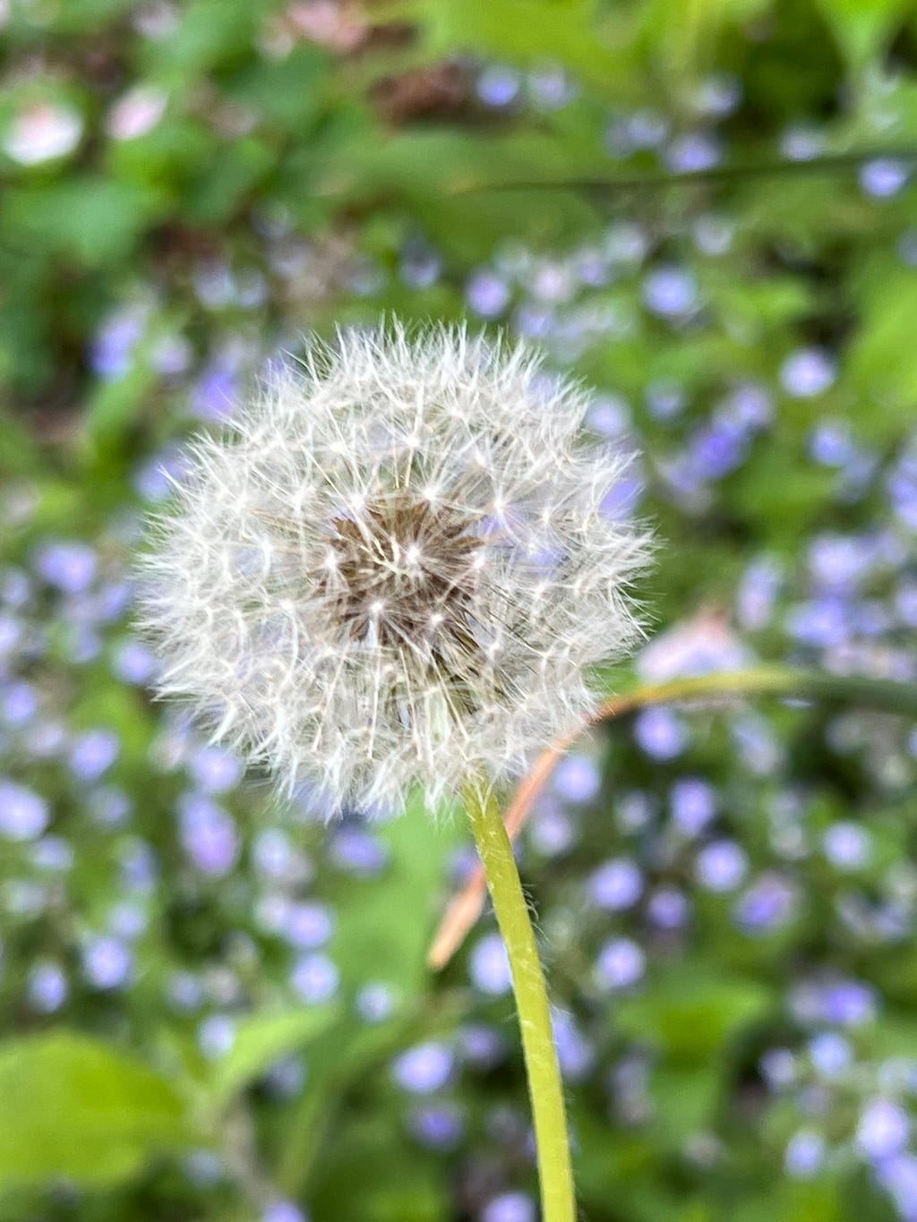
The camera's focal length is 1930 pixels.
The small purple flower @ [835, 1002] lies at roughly 0.276 meters from the camera.
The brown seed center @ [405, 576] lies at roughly 0.159 meters from the camera.
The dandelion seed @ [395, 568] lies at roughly 0.159 meters from the camera.
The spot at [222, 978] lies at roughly 0.290 meters from the camera.
